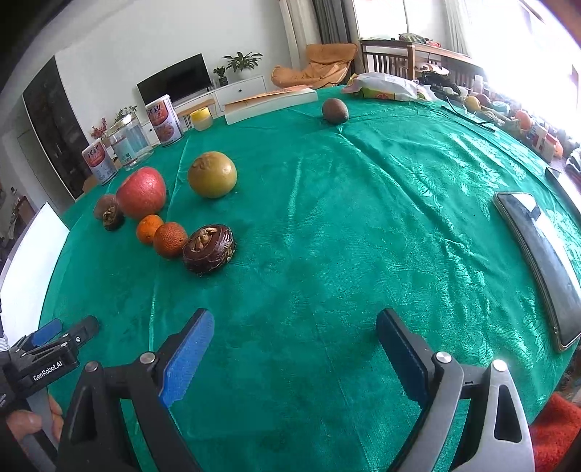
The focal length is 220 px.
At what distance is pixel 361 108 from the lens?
13.72 inches

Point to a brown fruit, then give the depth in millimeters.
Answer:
(334,110), 285 millimeters

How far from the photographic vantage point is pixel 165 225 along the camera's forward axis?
0.563 feet

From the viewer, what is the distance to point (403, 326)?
88mm

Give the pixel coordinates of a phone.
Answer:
(537, 264)

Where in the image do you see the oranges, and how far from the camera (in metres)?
(170, 239), 0.168 metres

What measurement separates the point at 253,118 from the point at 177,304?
404mm

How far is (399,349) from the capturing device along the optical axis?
0.269ft

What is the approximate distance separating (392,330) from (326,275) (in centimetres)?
6.2

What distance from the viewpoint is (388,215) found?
0.168m

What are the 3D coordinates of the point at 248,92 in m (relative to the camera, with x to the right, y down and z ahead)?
(-0.540, -1.891, 2.168)

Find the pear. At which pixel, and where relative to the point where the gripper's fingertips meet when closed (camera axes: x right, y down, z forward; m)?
[212, 174], offset (-0.080, -0.110, 0.072)

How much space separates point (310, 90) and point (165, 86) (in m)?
2.637

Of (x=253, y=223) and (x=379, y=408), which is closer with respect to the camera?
(x=379, y=408)

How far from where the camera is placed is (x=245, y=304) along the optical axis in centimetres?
14.2

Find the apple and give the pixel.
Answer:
(142, 192)

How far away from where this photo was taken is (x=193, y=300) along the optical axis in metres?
0.151

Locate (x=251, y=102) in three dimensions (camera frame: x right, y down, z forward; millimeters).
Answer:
(-92, -320, 407)

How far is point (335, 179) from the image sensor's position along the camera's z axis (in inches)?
8.28

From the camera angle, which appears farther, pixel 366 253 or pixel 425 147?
pixel 425 147

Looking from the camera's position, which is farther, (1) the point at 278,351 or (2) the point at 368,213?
(2) the point at 368,213

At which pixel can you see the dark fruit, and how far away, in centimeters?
(210, 248), 15.3 centimeters

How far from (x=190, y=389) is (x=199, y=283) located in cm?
8.0
